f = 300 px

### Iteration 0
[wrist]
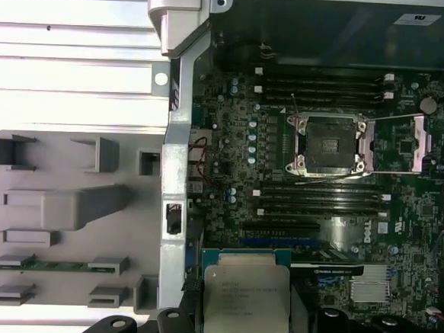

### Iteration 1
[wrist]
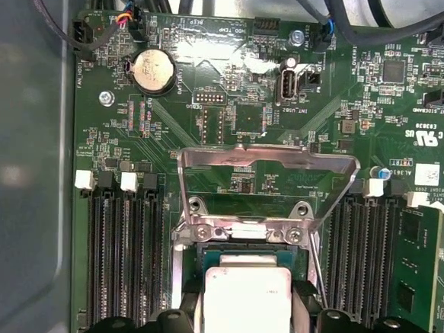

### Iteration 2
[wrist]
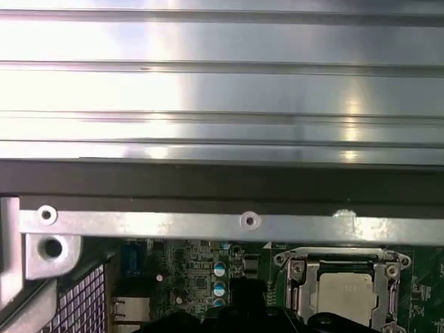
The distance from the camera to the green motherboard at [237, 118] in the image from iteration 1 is 0.156m.
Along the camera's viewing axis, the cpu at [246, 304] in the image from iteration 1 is 0.142m out.
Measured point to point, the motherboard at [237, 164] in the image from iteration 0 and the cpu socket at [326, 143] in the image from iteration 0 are 0.107m apart.
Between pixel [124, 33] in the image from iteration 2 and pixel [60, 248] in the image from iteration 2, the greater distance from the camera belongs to pixel [124, 33] in the image from iteration 2.
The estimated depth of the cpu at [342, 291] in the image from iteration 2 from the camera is 0.216m.
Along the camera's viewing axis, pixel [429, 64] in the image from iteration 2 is 0.239m out.
